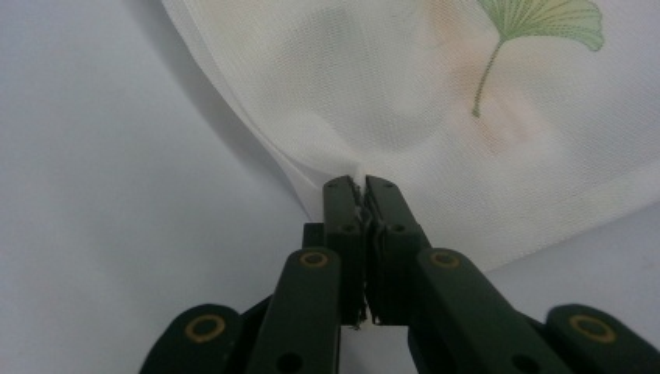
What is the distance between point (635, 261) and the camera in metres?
0.114

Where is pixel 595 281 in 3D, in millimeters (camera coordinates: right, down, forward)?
(90, 32, 114)

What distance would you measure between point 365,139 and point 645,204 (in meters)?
0.099

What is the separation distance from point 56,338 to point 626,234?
19.0cm

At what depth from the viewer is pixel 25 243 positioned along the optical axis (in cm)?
11.0

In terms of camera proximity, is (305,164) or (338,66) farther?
(338,66)

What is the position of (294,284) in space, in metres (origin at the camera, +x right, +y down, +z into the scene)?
(-0.007, 0.019, 0.064)

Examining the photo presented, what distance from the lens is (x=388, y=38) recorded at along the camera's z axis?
0.125m

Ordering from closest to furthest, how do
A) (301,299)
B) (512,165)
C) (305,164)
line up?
1. (301,299)
2. (305,164)
3. (512,165)

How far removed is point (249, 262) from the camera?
11.2 centimetres

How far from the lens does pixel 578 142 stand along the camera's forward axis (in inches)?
4.73

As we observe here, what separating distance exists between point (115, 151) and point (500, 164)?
0.443 ft

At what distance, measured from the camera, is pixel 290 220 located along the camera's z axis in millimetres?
116

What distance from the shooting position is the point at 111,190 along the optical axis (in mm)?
113

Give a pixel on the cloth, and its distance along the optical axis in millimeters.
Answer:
[436,94], 125 millimeters

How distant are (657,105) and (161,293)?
179 mm

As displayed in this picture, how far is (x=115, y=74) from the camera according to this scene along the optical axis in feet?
0.399
